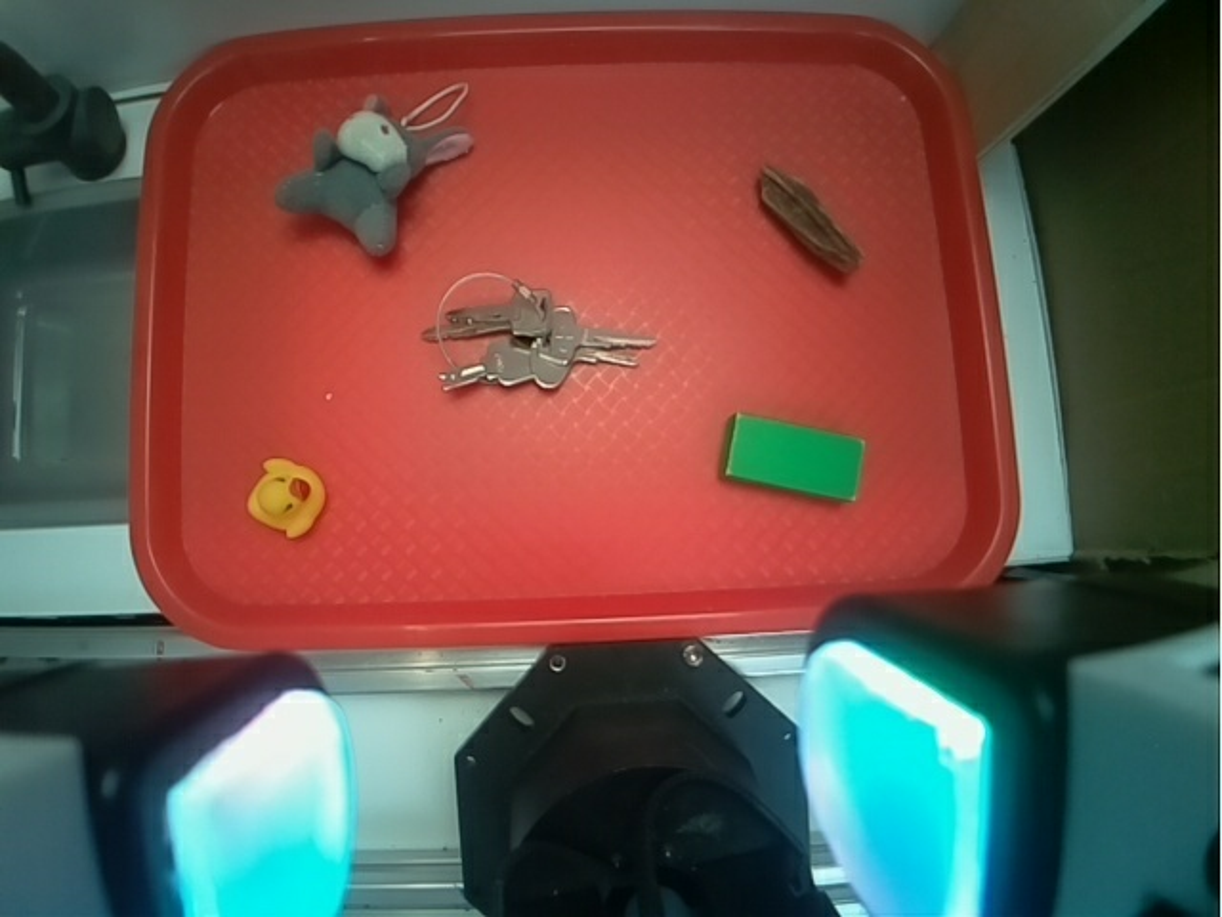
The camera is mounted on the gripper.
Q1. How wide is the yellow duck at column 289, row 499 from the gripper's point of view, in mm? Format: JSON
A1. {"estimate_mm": 30}

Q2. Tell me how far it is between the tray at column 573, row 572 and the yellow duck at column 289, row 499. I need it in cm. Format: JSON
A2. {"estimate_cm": 13.3}

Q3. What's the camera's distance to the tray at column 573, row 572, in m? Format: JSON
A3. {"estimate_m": 0.294}

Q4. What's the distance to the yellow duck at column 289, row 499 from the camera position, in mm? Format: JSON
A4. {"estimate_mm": 279}

